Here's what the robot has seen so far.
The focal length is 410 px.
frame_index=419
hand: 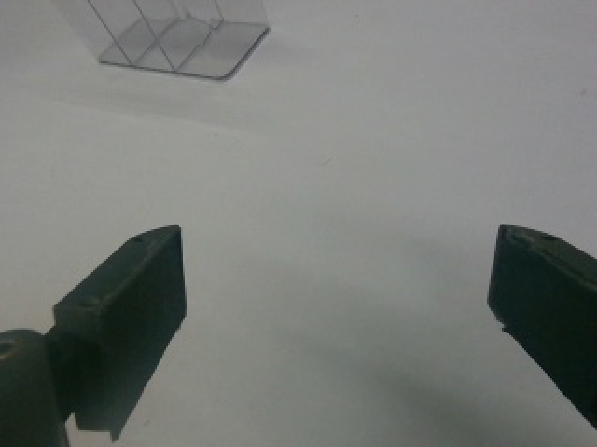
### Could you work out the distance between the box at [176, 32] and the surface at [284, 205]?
about 0.141 meters

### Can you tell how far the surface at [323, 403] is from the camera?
about 0.135 meters

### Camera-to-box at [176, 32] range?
about 0.245 meters

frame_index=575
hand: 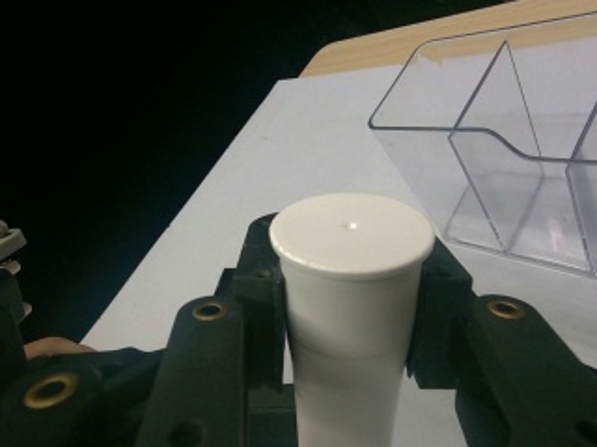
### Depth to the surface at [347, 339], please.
about 0.077 meters

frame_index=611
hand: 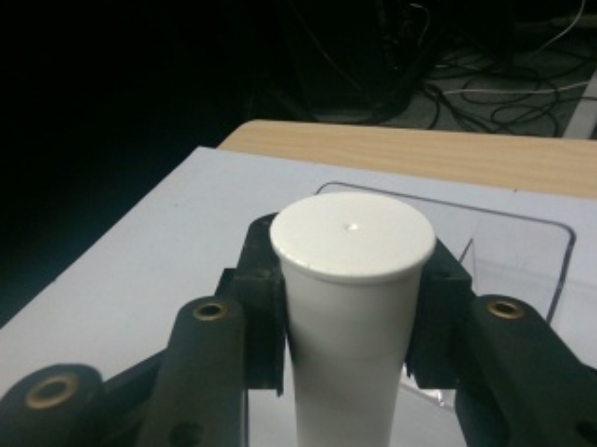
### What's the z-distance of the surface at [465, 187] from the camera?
about 0.341 meters

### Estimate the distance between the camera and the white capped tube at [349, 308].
about 0.074 meters

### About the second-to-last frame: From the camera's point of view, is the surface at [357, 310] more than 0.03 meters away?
yep

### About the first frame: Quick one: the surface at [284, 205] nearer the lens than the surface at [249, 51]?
yep

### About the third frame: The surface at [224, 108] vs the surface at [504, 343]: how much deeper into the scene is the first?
about 1.330 meters

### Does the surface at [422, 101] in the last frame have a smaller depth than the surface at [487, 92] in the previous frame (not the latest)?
nope

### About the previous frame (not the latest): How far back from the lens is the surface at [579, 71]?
about 0.174 meters

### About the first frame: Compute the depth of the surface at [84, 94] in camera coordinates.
about 0.283 meters

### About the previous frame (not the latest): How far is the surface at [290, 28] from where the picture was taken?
about 1.277 meters

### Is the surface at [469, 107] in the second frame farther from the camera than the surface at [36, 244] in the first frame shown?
nope

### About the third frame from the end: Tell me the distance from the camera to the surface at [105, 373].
about 0.063 meters

